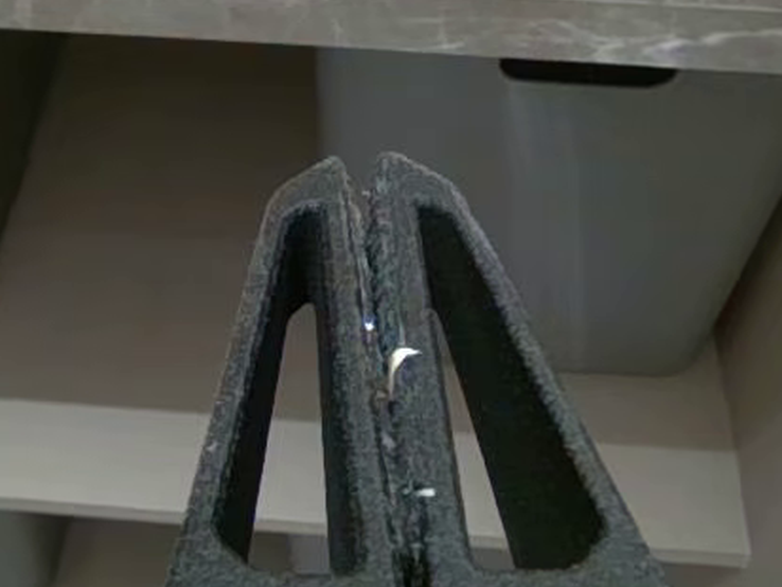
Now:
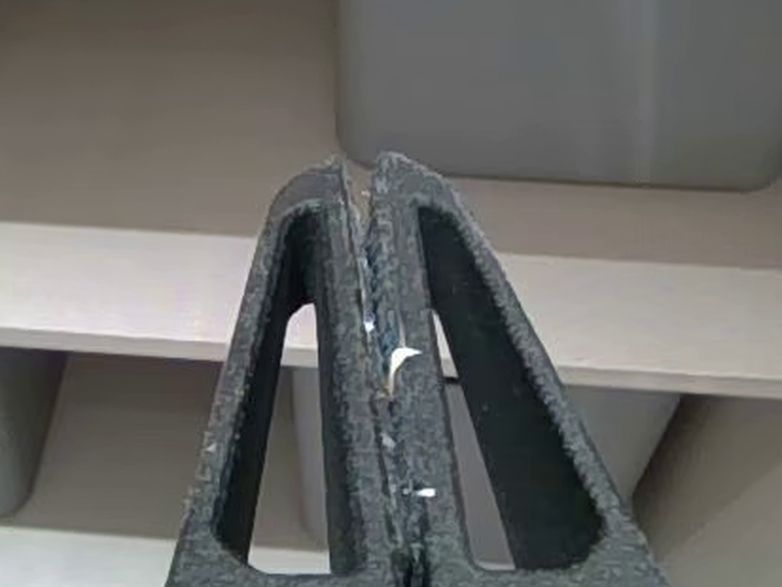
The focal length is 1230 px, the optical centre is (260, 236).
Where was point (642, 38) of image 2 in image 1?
[570, 271]
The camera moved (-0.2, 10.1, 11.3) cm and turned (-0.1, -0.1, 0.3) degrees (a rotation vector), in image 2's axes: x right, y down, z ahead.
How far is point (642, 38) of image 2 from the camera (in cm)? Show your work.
Same point in image 1: (570, 271)
Lens distortion: small
Corrected for the turn = (570, 271) rotated by (0.1, 0.1, -0.3) degrees = (572, 267)
Shift in y = 267 - 38 = 229 px
Pixels from centre = 267 - 236 = 31 px
Depth = (focal length * move down - pixels from centre * move ahead) / shift = (1230 * 10.1 - 31 * 11.3) / 229 = (12423 - 350.3) / 229 = 12072.7 / 229 = 52.7 cm
